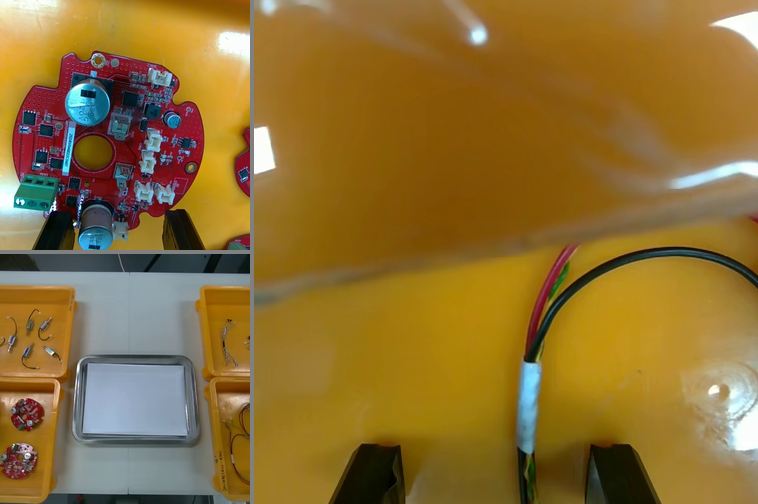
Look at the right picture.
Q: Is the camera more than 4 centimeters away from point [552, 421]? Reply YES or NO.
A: YES.
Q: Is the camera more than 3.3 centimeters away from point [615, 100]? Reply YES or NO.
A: YES.
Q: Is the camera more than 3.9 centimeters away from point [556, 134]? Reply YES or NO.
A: YES.
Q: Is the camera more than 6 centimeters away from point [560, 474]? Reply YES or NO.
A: YES.
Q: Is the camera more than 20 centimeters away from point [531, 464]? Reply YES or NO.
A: NO.
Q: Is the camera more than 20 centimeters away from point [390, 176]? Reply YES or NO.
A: NO.
